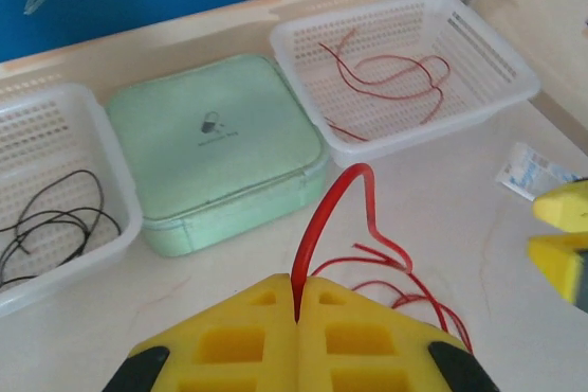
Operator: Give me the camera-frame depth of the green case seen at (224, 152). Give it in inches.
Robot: Roughly 20.4 inches.
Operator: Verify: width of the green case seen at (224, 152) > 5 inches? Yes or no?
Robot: Yes.
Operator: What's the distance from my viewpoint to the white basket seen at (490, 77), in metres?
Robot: Roughly 0.673 metres.
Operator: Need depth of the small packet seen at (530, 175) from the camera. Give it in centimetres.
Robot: Roughly 62.1 centimetres.
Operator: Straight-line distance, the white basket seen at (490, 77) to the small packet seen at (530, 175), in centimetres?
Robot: Roughly 16.7 centimetres.
